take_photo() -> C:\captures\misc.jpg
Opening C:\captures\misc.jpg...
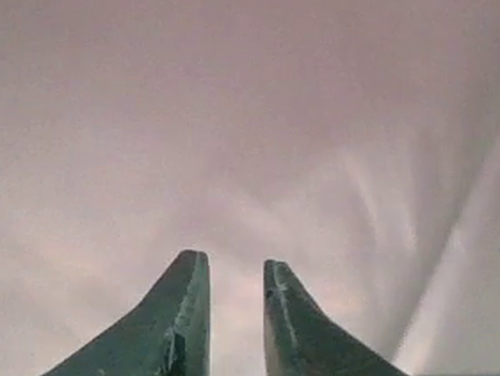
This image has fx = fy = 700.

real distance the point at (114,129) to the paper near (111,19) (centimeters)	3.6
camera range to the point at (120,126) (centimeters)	22.5
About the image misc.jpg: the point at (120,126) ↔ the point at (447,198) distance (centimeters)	14.1
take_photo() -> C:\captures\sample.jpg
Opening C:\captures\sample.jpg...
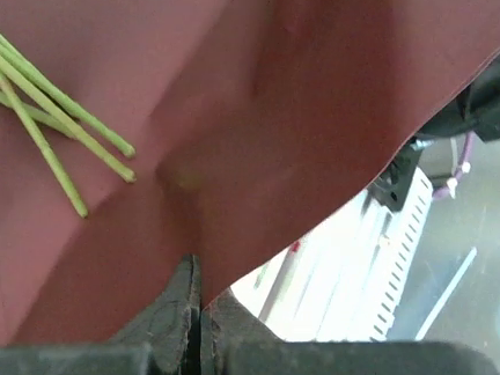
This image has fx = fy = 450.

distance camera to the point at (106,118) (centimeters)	25.9
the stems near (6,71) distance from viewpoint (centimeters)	22.1
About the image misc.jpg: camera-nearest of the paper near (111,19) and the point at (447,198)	paper near (111,19)
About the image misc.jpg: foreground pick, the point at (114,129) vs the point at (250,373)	point at (114,129)
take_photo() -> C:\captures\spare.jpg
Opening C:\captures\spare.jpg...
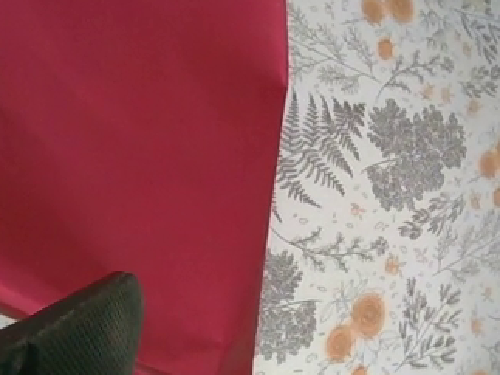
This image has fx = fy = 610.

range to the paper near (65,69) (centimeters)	36.2
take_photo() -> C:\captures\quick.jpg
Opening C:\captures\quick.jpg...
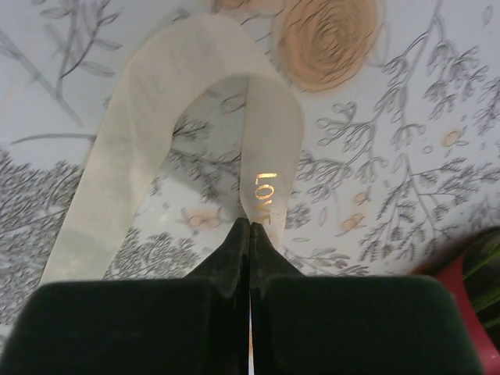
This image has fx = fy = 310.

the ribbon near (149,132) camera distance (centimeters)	10.9
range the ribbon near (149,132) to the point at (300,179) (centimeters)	7.2
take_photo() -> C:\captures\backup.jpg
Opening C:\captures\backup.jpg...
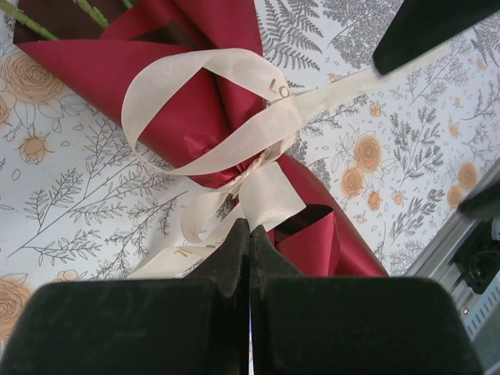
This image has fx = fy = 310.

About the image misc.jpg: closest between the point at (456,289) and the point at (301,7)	point at (301,7)
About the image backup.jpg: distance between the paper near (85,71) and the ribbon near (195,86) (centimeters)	7.5
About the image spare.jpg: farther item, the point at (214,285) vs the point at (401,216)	point at (401,216)
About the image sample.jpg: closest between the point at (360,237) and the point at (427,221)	point at (360,237)
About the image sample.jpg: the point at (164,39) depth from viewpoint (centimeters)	28.5
